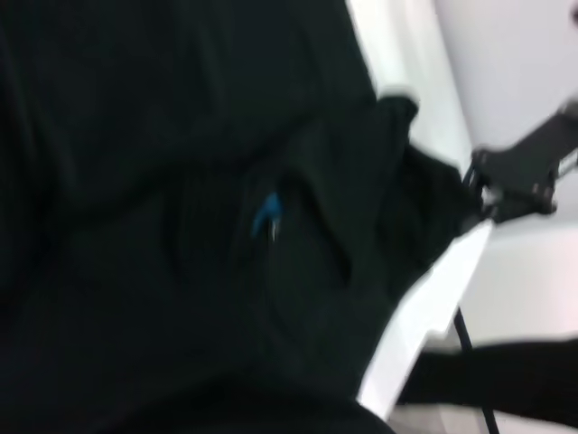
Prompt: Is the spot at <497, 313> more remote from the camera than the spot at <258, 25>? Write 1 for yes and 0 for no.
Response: 1

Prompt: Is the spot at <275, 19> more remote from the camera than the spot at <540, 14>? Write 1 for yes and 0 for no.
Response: 0

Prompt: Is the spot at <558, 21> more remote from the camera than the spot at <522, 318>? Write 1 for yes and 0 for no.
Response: 0

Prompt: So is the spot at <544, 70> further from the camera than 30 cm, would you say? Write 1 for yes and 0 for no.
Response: 1

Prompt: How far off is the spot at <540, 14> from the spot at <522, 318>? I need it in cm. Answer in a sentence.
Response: A straight line from the spot at <522, 318> to the spot at <540, 14> would be 57.4 cm long.

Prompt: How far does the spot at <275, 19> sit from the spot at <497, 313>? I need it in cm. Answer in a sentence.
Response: The estimated distance from the spot at <275, 19> to the spot at <497, 313> is 87.4 cm.

